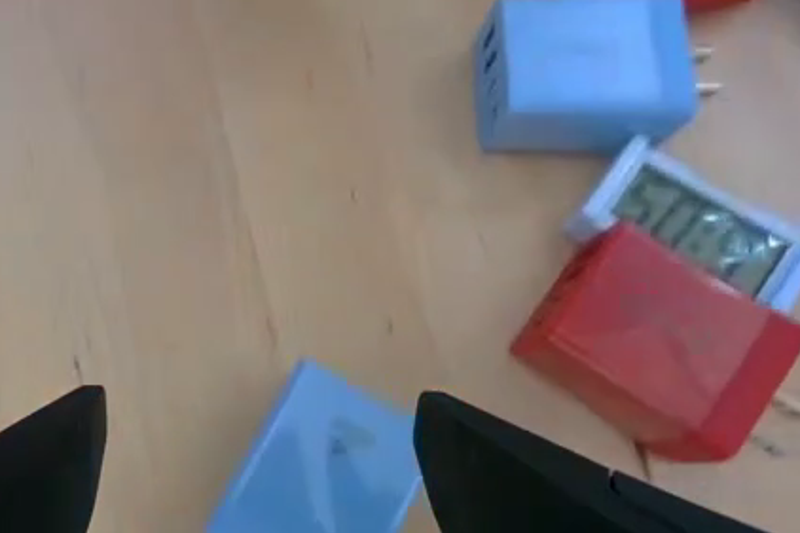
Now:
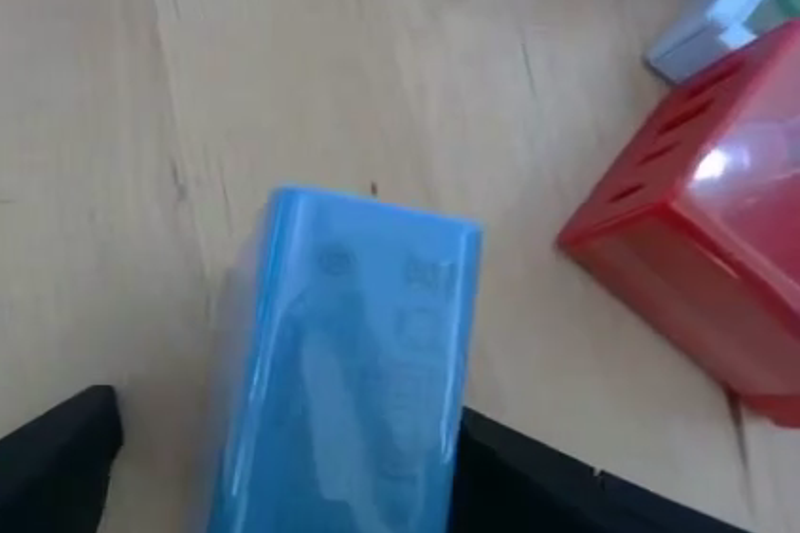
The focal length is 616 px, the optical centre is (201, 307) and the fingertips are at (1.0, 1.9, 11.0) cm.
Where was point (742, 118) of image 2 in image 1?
[593, 283]
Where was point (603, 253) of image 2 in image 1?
[535, 359]
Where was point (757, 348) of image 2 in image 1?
[632, 414]
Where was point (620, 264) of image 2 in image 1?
[546, 366]
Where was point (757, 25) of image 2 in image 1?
[619, 211]
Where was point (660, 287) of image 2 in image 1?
[574, 381]
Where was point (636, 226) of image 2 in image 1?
[543, 347]
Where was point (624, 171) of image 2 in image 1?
[545, 306]
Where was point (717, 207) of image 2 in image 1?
[583, 340]
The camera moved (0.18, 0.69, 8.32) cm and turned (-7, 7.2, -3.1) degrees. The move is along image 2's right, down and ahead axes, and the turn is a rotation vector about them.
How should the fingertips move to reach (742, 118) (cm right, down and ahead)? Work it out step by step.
Same point in image 1: (593, 283)
Lens distortion: small
Without the rotation = (593, 283) rotated by (7, -7.2, 3.1) degrees = (498, 229)
Shift in x = 498 - 742 = -244 px
Pixels from centre = 498 - 201 = 297 px
Depth = (focal length * move right - pixels from centre * move ahead) / shift = (616 * 0.18 - 297 * 8.32) / (-244) = (110.88 - 2471.04) / (-244) = -2360.16 / (-244) = 9.7 cm
Right of the camera = (x - centre x) * depth / focal length = (742 - 201) * 9.7 / 616 = 8.5 cm
Down from the camera = (y - centre y) * depth / focal length = (118 - 307) * 9.7 / 616 = -3.0 cm
Offset = (right, down, depth) - fingertips = (8.5, -3.0, 9.7) - (1.0, 1.9, 11.0) = (7.5, -4.9, -1.3) cm
Between the fingers? no
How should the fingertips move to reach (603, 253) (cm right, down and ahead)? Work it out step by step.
Same point in image 1: (535, 359)
Lens distortion: small
Without the rotation = (535, 359) rotated by (7, -7.2, 3.1) degrees = (438, 298)
Shift in x = 438 - 603 = -165 px
Pixels from centre = 438 - 201 = 237 px
Depth = (focal length * move right - pixels from centre * move ahead) / shift = (616 * 0.18 - 237 * 8.32) / (-165) = (110.88 - 1971.84) / (-165) = -1860.96 / (-165) = 11.3 cm
Right of the camera = (x - centre x) * depth / focal length = (603 - 201) * 11.3 / 616 = 7.4 cm
Down from the camera = (y - centre y) * depth / focal length = (253 - 307) * 11.3 / 616 = -1.0 cm
Offset = (right, down, depth) - fingertips = (7.4, -1.0, 11.3) - (1.0, 1.9, 11.0) = (6.4, -2.9, 0.3) cm
Between the fingers? no
